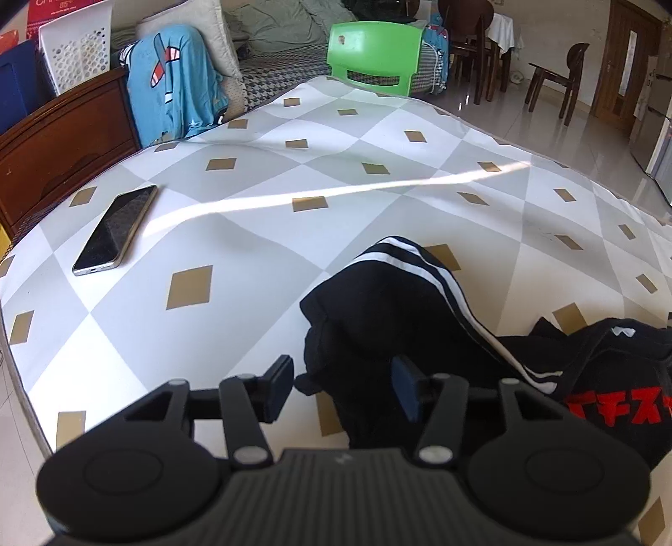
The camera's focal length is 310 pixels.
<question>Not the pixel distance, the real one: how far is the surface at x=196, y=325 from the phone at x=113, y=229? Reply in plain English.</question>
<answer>Straight-line distance, the surface at x=196, y=325 to the phone at x=113, y=229: 20.0 centimetres.</answer>
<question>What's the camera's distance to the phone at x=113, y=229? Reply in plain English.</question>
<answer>The phone at x=113, y=229 appears at a camera distance of 30.6 centimetres.</answer>
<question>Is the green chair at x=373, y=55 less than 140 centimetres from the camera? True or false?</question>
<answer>true</answer>
